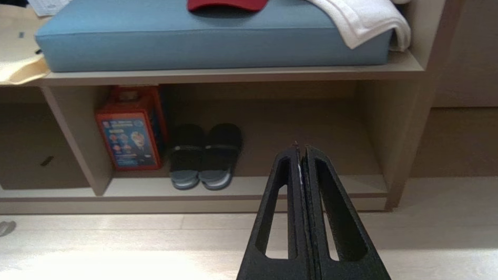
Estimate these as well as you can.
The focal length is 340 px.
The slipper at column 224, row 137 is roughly 9.9 cm across.
